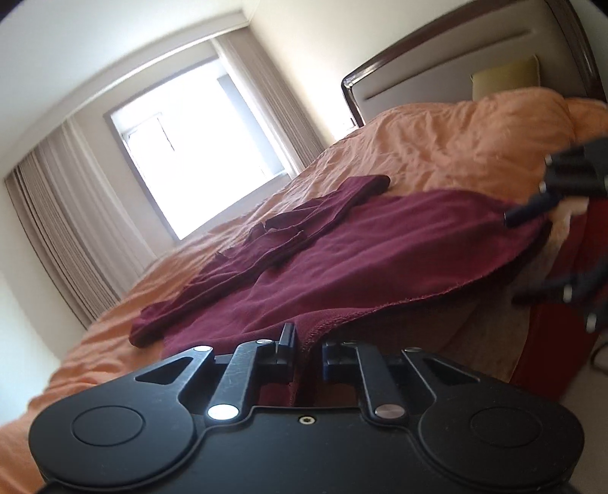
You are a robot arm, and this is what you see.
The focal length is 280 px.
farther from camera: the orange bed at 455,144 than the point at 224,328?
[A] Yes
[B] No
A

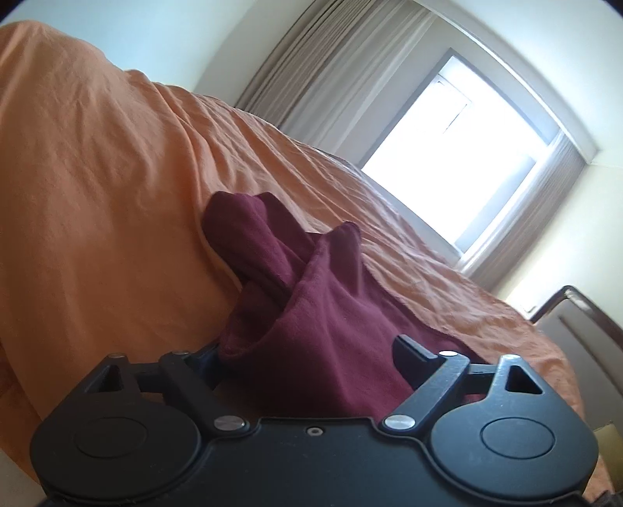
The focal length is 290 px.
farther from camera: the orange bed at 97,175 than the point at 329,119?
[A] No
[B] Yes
A

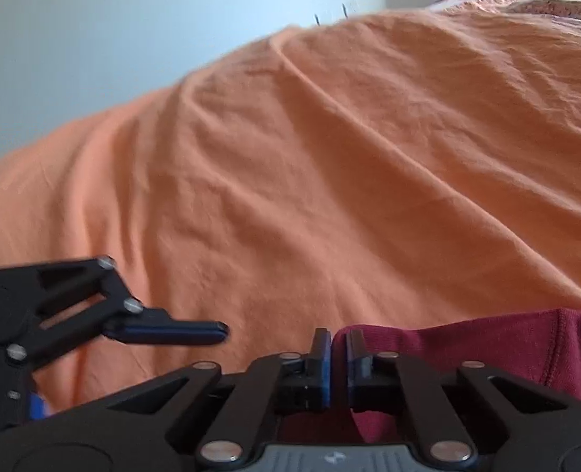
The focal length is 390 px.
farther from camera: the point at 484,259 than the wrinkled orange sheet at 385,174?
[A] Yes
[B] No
B

